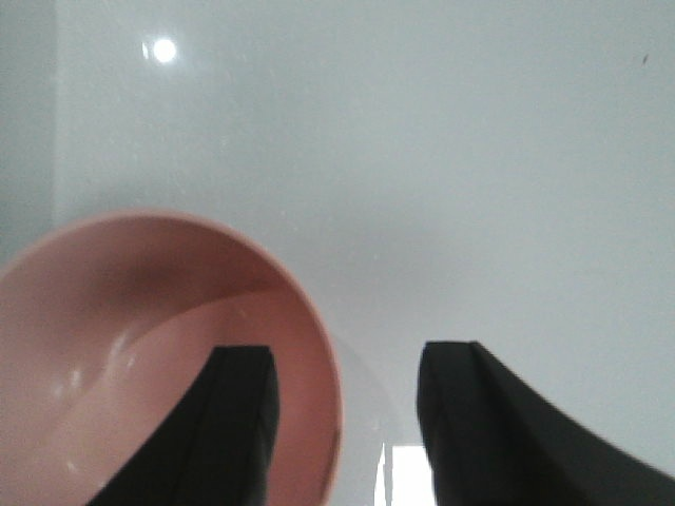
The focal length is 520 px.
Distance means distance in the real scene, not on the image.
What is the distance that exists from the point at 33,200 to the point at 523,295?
0.226m

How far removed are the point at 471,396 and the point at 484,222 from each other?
154 mm

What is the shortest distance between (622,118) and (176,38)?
0.686 ft

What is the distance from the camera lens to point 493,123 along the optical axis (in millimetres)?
240

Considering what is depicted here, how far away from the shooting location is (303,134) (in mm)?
241

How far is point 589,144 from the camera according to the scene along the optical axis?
238 mm

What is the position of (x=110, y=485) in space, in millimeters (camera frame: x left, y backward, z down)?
(30, -70, 32)

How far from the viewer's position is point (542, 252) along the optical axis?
233 millimetres

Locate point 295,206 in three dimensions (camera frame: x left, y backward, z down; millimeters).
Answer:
(18, -237, -16)

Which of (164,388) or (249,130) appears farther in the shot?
(249,130)

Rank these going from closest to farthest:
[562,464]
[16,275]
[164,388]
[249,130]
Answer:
[562,464] → [16,275] → [164,388] → [249,130]

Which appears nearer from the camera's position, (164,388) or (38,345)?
(38,345)

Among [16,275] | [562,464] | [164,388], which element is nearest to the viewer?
[562,464]

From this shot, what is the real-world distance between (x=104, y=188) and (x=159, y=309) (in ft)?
0.212

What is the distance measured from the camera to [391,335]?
231 mm

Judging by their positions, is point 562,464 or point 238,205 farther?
point 238,205

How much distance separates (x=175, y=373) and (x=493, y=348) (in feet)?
0.452

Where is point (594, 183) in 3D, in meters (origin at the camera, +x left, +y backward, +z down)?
(-0.117, -0.236, -0.026)

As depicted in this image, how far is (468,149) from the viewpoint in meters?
0.239

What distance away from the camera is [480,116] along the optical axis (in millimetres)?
240

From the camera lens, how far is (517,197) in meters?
0.236

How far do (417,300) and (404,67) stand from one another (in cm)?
10.8

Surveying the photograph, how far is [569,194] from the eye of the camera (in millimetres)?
235
